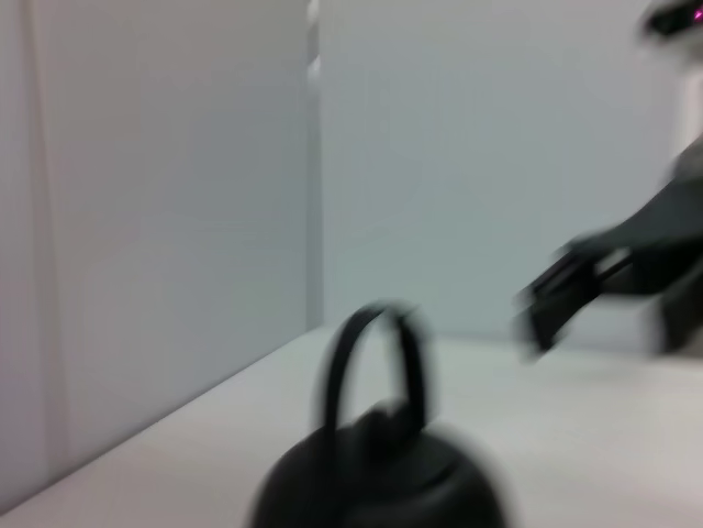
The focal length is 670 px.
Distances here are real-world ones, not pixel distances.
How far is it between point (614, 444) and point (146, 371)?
1.272ft

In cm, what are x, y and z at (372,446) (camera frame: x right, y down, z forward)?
(1.4, 8.7, 32.4)

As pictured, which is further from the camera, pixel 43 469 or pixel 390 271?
pixel 390 271

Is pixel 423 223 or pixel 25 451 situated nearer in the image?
pixel 25 451

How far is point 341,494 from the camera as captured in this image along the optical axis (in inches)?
11.84

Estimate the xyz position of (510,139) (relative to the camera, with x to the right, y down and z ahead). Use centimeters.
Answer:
(18.2, -13.9, 73.5)

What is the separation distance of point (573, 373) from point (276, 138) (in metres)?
0.40

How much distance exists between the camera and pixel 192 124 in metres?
0.62

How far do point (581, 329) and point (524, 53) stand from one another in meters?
0.31

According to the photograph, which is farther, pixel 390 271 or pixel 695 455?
pixel 390 271

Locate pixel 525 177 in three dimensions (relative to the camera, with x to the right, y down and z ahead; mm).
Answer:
(200, -98, 738)

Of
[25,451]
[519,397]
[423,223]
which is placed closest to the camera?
[25,451]

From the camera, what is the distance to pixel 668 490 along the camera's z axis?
45.6 cm

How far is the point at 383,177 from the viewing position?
799mm

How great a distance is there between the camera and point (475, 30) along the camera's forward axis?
727 mm

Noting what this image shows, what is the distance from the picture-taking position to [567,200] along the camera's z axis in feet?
2.38

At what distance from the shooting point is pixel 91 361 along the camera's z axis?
524 millimetres

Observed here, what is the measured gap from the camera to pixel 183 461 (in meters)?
0.52

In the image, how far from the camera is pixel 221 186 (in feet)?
2.17

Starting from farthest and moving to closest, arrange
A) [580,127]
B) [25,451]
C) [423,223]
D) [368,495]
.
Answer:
[423,223] > [580,127] > [25,451] > [368,495]

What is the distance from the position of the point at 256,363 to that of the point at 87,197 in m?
0.30

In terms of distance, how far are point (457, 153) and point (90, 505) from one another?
1.689 ft

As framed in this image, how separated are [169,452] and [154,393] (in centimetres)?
7.2
